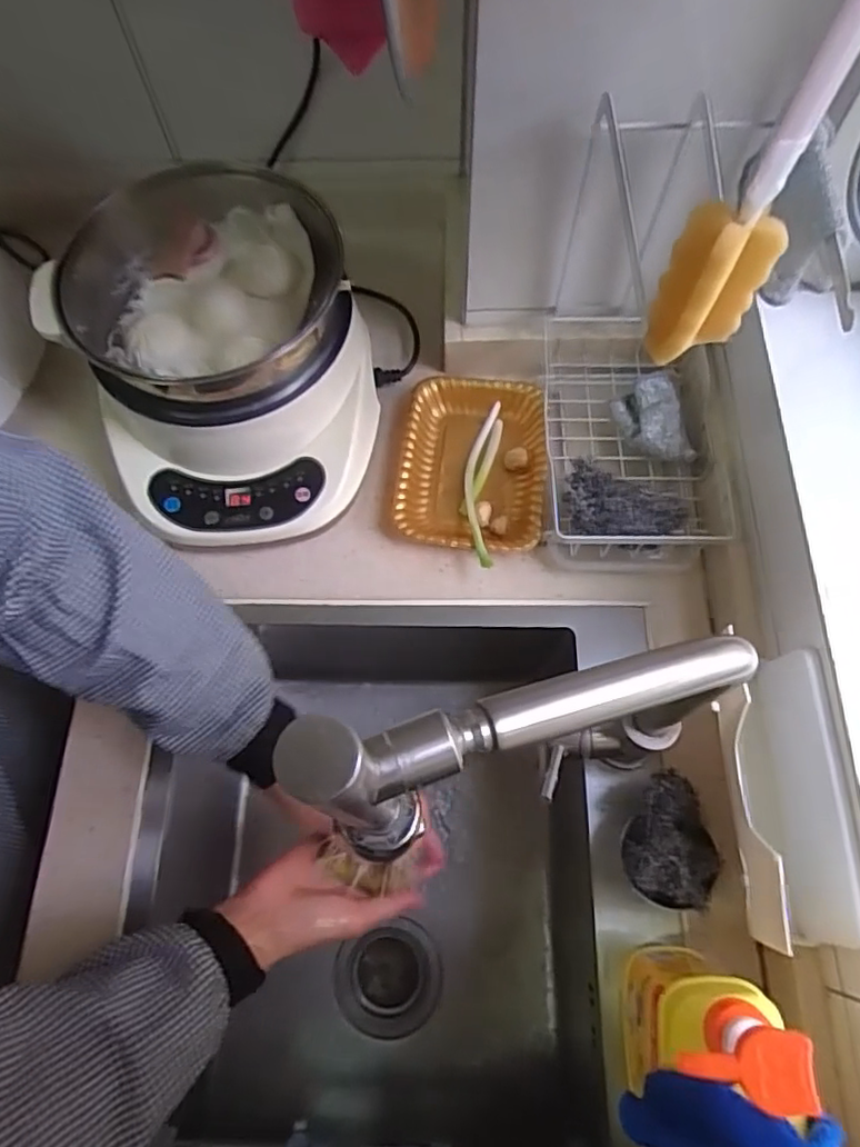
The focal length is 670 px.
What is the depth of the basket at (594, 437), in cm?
63.3
